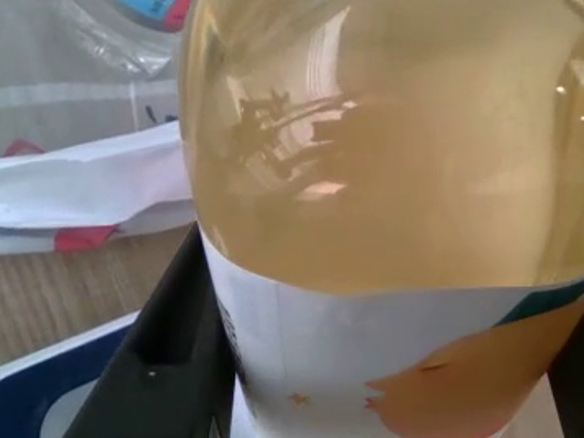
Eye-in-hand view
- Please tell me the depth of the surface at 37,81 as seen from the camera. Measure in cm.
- 27.2 cm, roughly.
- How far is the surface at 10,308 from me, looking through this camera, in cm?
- The depth is 21.1 cm.
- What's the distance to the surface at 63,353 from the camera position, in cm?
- I'd say 19.1 cm.
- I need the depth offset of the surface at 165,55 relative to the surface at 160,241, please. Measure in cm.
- 5.0 cm farther.
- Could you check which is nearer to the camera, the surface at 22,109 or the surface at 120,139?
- The surface at 120,139 is closest.
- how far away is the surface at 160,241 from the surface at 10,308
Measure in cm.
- The distance is about 6.6 cm.
